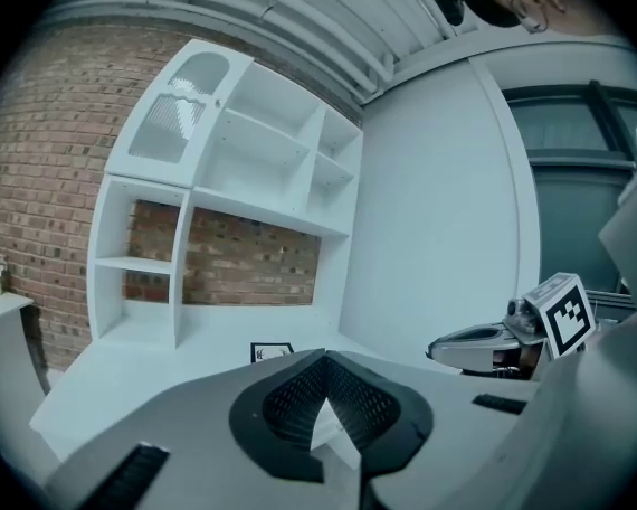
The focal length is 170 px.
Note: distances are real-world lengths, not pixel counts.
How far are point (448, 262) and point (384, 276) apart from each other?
37.6 centimetres

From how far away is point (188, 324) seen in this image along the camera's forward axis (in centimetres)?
58.8

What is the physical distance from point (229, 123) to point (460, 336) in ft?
2.969

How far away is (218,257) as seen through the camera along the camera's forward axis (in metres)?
0.772

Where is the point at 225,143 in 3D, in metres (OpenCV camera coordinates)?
(-0.436, -0.519, 0.662)

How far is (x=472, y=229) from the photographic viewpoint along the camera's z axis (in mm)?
630

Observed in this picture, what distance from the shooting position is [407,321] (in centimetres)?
81.2

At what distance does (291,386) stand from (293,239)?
97.7 cm

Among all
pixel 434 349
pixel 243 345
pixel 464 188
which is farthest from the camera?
pixel 464 188

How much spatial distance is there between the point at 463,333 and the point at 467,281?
2.174 ft

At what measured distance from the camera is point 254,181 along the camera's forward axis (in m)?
0.786

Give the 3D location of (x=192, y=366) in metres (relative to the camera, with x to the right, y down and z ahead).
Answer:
(-0.363, 0.310, 0.364)

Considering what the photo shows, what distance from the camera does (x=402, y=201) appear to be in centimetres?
95.3

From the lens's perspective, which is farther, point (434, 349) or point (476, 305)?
point (476, 305)

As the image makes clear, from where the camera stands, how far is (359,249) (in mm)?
1171

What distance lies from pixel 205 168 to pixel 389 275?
3.549 ft

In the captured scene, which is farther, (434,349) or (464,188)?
(464,188)

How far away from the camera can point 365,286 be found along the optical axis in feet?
3.531

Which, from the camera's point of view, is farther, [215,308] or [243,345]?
[215,308]

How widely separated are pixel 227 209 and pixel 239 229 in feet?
0.603

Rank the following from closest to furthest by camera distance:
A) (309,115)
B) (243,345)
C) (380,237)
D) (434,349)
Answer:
1. (434,349)
2. (243,345)
3. (309,115)
4. (380,237)

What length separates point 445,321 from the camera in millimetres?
661

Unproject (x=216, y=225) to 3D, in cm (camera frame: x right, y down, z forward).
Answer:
(-50.0, -14.8, 76.1)
